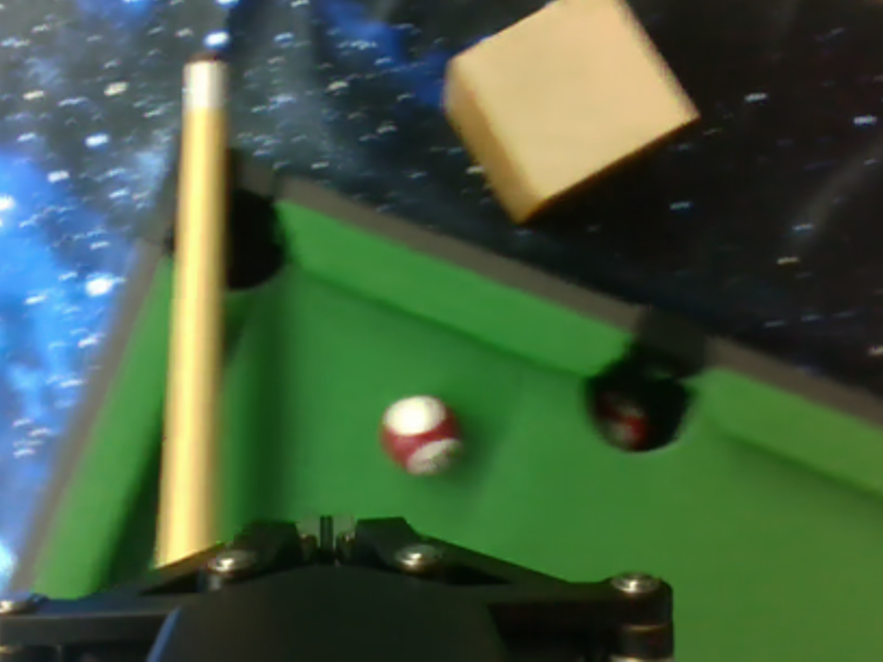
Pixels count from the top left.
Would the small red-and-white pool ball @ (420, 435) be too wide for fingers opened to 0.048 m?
Nope.
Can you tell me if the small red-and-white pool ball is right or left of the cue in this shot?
right
